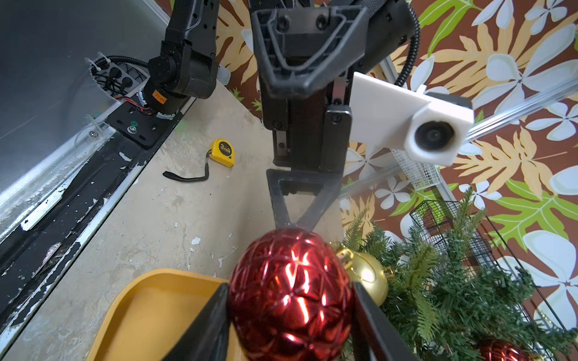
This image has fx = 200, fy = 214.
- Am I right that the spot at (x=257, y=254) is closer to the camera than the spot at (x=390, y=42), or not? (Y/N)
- Y.
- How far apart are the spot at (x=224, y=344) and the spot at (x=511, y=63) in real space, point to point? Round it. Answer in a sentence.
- The straight-line distance between the spot at (x=224, y=344) and the spot at (x=511, y=63) is 36 inches.
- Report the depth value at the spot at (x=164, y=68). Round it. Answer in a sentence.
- Relative to the camera, the spot at (x=164, y=68) sits at a depth of 12 inches.
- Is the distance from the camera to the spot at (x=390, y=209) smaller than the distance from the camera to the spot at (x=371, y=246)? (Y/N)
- N.
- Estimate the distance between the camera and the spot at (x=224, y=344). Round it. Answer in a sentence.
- The camera sees the spot at (x=224, y=344) at a depth of 3 inches.
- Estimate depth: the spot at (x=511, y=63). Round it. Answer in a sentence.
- The camera is separated from the spot at (x=511, y=63) by 23 inches.
